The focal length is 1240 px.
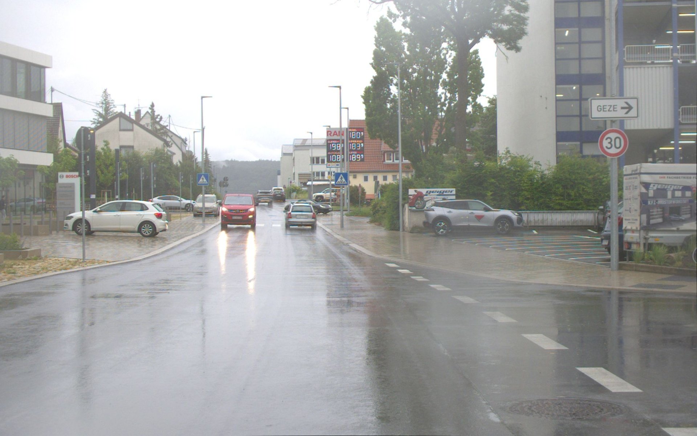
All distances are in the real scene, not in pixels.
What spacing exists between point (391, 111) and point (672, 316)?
4592 cm

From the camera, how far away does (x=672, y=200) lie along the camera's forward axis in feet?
85.7

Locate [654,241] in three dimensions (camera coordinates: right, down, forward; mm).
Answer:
(6479, 586, 26109)

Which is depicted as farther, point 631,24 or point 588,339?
point 631,24

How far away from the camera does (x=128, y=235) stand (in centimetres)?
4874

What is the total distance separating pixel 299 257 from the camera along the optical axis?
223 ft

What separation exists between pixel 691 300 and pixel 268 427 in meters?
17.9

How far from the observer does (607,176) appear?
57.6 m

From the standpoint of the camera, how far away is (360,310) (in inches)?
2759

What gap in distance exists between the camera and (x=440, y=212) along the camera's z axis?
52681 mm

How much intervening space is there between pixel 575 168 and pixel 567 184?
819 mm

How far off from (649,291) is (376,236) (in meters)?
48.6

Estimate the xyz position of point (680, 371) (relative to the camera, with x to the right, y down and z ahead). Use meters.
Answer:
(7.03, 3.28, 26.12)

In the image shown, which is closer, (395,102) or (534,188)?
(534,188)

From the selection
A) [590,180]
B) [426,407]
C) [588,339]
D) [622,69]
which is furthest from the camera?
[622,69]

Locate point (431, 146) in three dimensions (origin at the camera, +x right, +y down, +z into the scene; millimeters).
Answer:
(4880, -3837, 71530)

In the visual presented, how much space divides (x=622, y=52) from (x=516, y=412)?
194 ft

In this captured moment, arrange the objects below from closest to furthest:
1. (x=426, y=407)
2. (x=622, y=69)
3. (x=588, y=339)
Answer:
(x=426, y=407)
(x=588, y=339)
(x=622, y=69)

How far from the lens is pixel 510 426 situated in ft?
27.4

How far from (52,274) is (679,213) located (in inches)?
517

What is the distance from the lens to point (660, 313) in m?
25.8

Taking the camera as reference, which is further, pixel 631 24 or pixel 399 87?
pixel 399 87

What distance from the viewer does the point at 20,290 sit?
20954 mm
